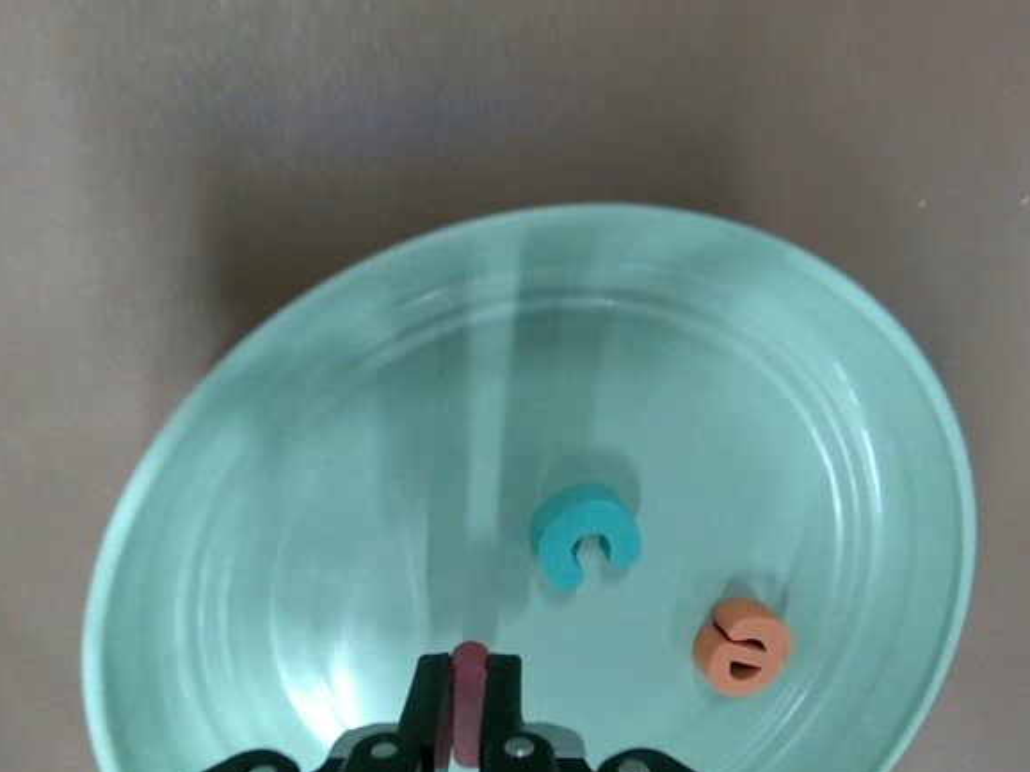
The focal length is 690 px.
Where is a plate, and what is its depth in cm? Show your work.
Position in the image: (321, 523)
Edge pixels: (124, 494), (974, 535)
Span in pixels = √((974 - 124)² + (535 - 494)²) = 851 px
Physical span ≈ 18.0 cm
Depth = focal length × physical span / span in pixels = 690 × 18.0 / 851 = 14.6 cm
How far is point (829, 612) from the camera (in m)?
0.181
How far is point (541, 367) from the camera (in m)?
0.148
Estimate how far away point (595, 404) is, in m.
0.153
